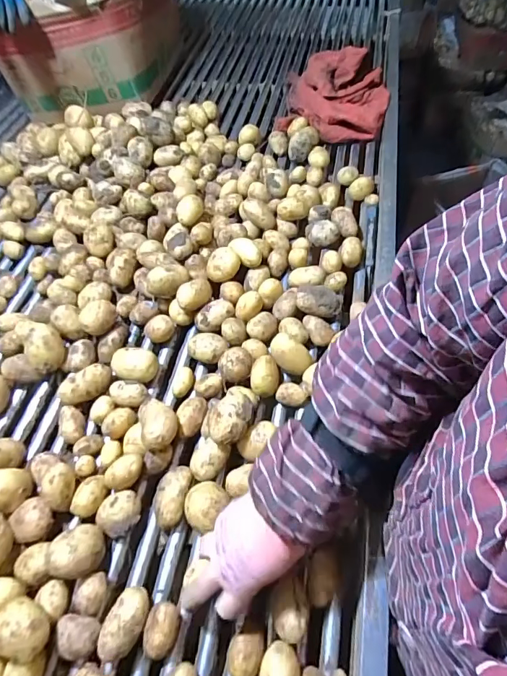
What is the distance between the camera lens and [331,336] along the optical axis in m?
0.60

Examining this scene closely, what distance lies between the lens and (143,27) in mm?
867

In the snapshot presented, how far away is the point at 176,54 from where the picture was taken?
1053mm

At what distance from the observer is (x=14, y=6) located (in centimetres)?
70.6

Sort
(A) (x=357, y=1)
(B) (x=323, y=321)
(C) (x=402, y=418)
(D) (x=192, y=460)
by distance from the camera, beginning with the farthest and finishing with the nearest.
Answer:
(A) (x=357, y=1) → (B) (x=323, y=321) → (D) (x=192, y=460) → (C) (x=402, y=418)

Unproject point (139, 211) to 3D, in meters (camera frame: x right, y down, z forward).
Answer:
(-0.200, -0.229, 0.750)

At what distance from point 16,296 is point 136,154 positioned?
1.089ft

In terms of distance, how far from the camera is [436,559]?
24.2cm

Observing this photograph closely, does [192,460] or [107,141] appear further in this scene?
[107,141]

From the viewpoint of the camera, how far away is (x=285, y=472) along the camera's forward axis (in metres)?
0.39

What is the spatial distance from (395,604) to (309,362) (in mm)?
295

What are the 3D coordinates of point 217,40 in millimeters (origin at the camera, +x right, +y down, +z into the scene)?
(-118, -984, 1280)

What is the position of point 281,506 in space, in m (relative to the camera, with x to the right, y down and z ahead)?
(0.027, 0.144, 0.387)

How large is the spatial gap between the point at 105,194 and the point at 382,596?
73.0 cm

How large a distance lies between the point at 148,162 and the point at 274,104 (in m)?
0.42

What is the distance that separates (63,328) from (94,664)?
15.62 inches

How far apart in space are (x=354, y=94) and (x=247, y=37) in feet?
2.14

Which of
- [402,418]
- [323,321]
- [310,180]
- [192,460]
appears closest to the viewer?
[402,418]

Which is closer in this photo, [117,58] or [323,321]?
[323,321]

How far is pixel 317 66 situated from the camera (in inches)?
35.08

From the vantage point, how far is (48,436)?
61.6 centimetres

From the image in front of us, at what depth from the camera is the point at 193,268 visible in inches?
26.59

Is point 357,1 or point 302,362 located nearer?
point 302,362
